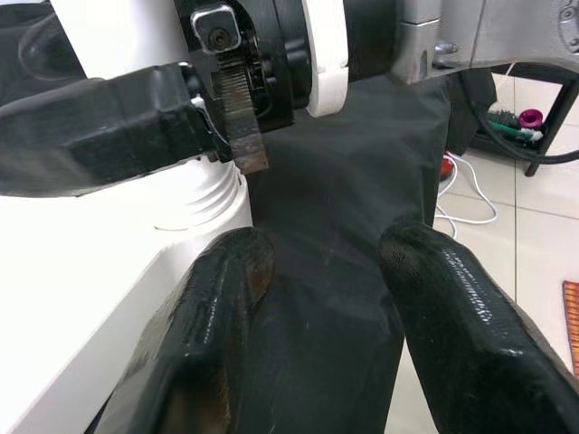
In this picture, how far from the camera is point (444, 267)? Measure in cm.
About 7.0 cm.
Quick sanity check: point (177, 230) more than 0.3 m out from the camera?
No.
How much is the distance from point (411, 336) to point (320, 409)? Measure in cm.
About 11.1 cm.
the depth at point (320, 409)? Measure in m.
About 0.173 m.
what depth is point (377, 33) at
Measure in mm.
About 113 mm.
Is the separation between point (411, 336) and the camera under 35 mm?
No.
